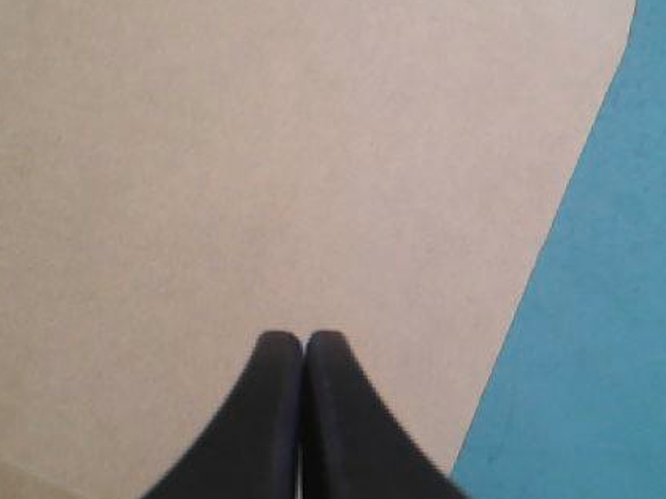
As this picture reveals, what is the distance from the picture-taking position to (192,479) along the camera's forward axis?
0.08 meters

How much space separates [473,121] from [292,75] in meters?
0.08

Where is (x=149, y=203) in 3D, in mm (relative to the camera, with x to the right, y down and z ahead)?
(-80, -20, 338)

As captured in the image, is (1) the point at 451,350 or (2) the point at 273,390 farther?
(1) the point at 451,350

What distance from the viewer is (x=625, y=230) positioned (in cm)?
35.0

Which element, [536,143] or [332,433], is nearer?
[332,433]

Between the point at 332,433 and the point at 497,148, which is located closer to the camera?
the point at 332,433

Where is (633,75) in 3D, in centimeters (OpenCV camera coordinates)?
(13.5, -7.9, 35.6)

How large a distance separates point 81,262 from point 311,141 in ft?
0.37

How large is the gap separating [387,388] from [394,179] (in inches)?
3.53

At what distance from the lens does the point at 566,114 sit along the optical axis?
352 mm

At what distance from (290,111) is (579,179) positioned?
0.13m

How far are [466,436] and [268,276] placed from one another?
0.11 meters

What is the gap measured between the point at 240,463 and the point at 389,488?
16 millimetres

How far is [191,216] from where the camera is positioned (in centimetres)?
33.9

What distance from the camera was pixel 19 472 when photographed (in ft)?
1.07

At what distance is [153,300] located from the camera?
13.19 inches

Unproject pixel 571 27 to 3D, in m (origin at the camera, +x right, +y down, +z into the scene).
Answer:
(0.108, -0.101, 0.356)

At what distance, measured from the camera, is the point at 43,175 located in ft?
1.10

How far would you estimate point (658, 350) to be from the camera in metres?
0.35

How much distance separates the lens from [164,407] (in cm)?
33.2
